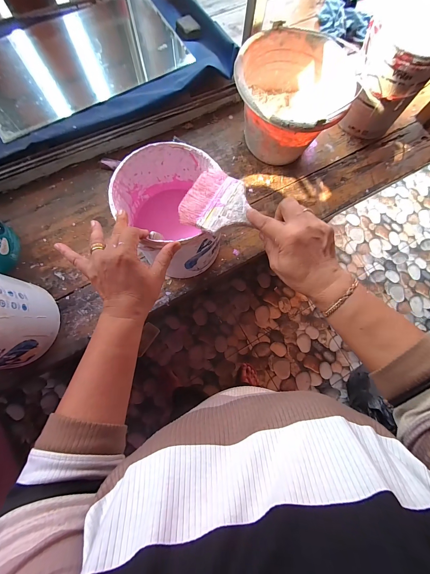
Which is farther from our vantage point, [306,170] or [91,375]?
[306,170]

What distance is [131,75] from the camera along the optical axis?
877 mm

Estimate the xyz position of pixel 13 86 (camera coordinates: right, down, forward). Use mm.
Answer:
(-449, -444, 574)

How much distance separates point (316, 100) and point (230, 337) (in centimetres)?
92.2

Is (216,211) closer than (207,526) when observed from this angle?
No

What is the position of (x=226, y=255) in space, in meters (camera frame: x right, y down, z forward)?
(0.027, -0.069, 0.551)

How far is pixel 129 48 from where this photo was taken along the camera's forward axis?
82.7 cm

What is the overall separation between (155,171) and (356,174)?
495 mm

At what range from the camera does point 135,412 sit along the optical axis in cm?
106.9

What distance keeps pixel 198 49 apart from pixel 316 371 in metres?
1.238

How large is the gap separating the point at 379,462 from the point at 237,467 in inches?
4.73

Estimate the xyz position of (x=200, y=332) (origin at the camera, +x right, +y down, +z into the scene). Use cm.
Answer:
(-6.7, 22.5, 115.7)

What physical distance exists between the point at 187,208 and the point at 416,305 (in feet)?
4.641

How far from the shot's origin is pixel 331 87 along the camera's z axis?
539 mm

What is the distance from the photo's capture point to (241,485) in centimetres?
18.9

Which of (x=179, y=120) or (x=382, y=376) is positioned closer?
(x=382, y=376)

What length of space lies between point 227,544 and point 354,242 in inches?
55.61

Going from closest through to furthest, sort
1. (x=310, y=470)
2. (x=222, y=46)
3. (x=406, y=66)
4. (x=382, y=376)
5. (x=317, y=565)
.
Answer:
(x=317, y=565)
(x=310, y=470)
(x=382, y=376)
(x=406, y=66)
(x=222, y=46)

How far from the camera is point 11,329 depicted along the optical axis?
378 mm

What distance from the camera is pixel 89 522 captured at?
0.197 meters

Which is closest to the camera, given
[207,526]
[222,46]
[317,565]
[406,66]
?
[317,565]

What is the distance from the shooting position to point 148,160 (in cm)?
41.6

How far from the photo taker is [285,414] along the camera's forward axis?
241 millimetres
